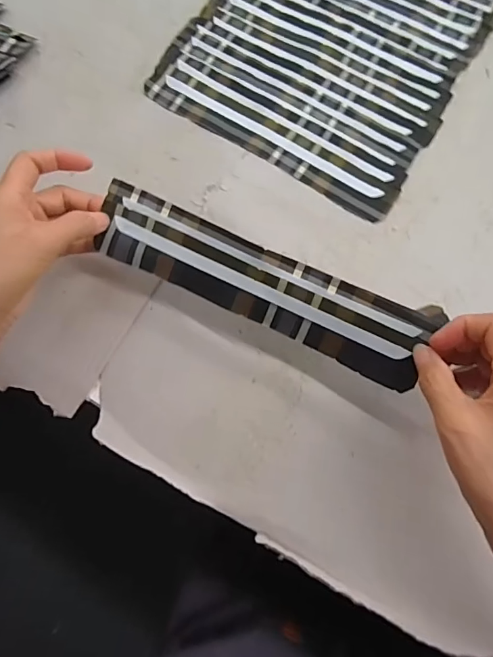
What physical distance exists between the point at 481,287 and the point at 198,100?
309mm

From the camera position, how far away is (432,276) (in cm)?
37.9

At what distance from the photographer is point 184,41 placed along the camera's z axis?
453 millimetres

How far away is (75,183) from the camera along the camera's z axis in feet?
1.438

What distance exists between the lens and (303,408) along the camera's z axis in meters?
0.359

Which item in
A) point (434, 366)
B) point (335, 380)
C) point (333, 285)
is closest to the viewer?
point (434, 366)

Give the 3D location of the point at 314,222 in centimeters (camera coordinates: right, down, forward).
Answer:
(6.0, -9.4, 39.8)

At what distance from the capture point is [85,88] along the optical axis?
0.444m

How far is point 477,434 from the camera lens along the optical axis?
0.252 m

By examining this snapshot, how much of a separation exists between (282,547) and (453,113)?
40.1 cm

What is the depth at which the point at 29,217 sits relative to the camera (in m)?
0.323

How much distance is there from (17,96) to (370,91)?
0.338 m

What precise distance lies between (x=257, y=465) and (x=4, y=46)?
459mm

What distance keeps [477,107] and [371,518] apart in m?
0.375

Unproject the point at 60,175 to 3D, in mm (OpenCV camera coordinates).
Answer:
(-167, -140, 425)

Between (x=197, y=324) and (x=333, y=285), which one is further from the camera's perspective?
(x=197, y=324)

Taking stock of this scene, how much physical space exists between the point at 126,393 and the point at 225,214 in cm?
16.8

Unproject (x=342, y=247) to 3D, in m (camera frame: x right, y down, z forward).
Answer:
(0.083, -0.070, 0.391)

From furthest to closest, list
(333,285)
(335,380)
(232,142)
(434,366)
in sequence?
(232,142) → (335,380) → (333,285) → (434,366)

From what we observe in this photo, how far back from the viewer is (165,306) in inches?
15.19

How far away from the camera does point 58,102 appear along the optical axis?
0.442m

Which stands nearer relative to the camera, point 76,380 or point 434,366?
point 434,366
